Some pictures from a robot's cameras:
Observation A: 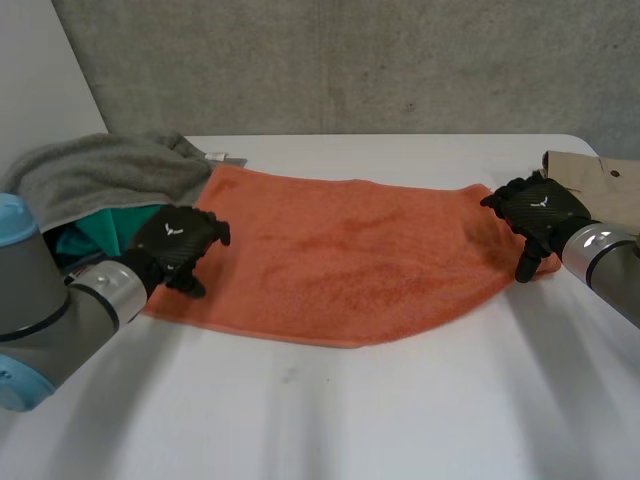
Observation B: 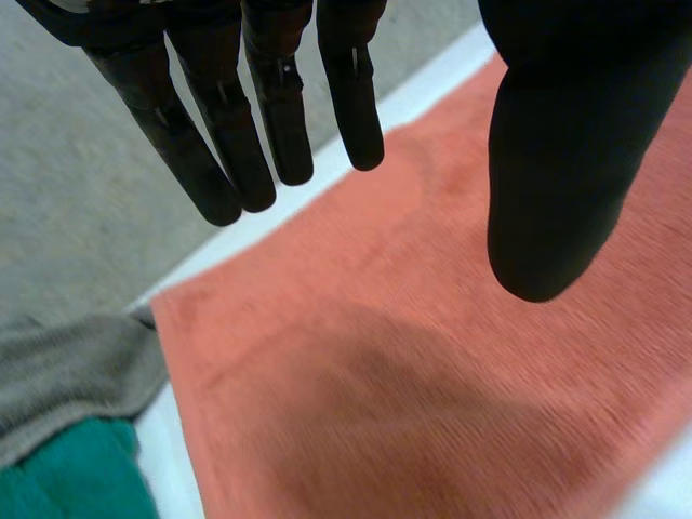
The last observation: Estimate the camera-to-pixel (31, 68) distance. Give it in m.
0.494
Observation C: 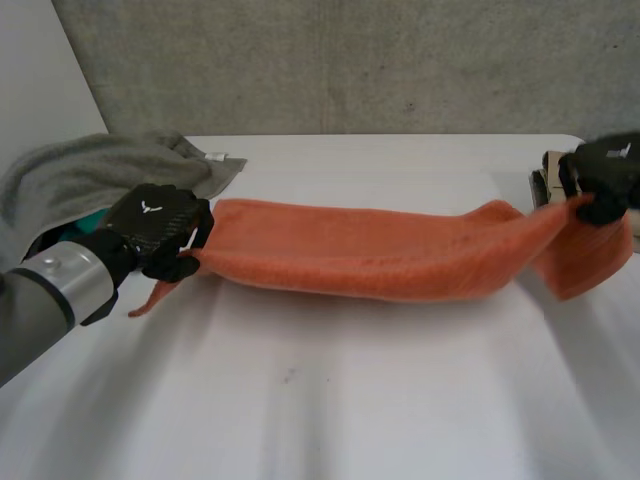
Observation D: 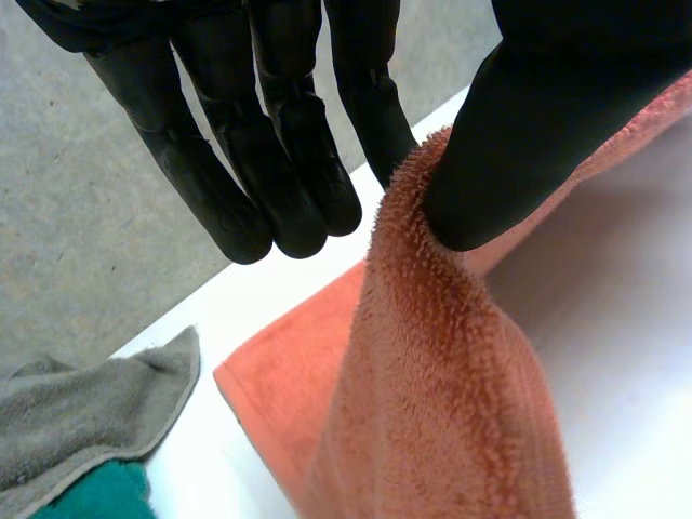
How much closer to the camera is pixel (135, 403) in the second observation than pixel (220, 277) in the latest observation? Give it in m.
0.370
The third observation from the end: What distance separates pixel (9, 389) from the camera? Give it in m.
0.272
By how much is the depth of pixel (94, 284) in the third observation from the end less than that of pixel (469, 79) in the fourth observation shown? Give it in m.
0.423
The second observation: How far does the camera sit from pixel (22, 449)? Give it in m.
0.228
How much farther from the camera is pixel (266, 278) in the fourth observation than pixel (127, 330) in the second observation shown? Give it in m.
0.204
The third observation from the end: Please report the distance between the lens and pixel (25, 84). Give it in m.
0.494
